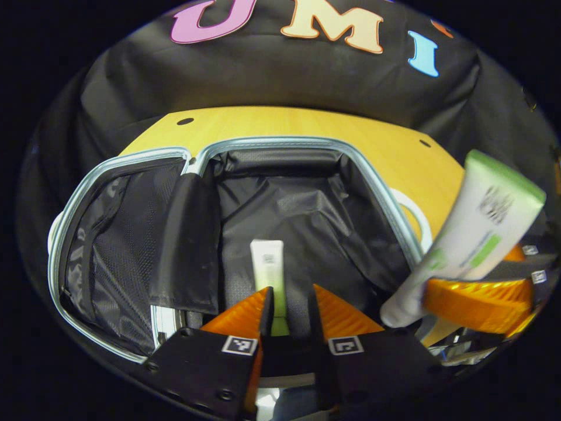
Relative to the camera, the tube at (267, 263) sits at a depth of 0.187 meters.
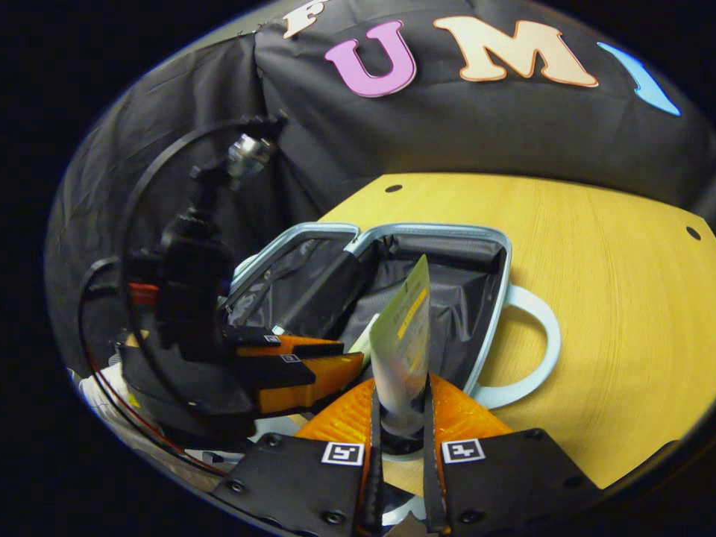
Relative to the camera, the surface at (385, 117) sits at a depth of 0.572 meters.
